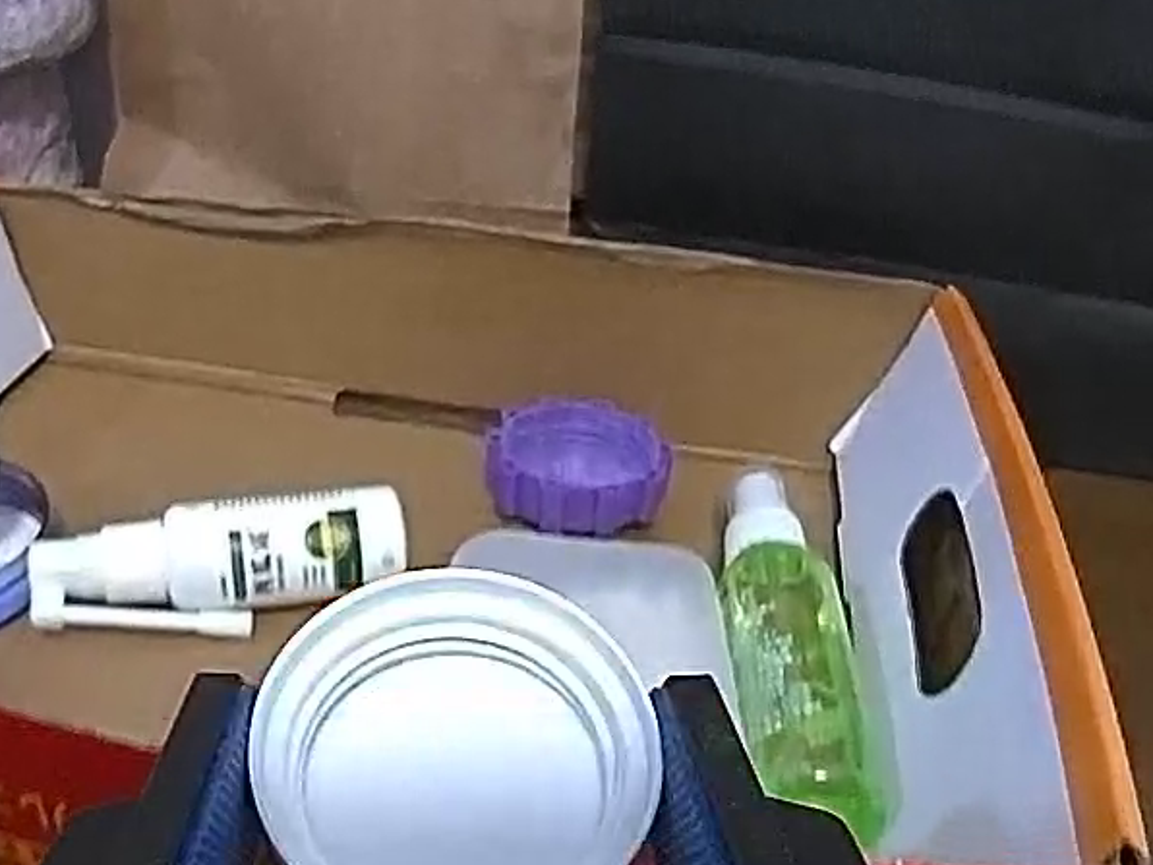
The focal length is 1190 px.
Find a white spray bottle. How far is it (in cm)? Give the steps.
Position in the image: (262, 548)
Edge pixels: (30, 590), (407, 547)
Size in pixels = √((407 - 30)² + (590 - 547)²) = 379 px
True size ≈ 9.6 cm
Distance from the camera = focal length · true size / size in pixels = 1190 · 9.6 / 379 = 30.1 cm
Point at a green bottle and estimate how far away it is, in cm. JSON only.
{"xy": [792, 649], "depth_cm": 24.8}
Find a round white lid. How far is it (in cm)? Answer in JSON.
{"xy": [451, 784], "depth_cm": 11.2}
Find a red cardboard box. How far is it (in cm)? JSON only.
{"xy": [1006, 434], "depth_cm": 25.8}
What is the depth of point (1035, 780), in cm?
18.1
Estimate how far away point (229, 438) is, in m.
0.375
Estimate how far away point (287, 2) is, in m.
0.422
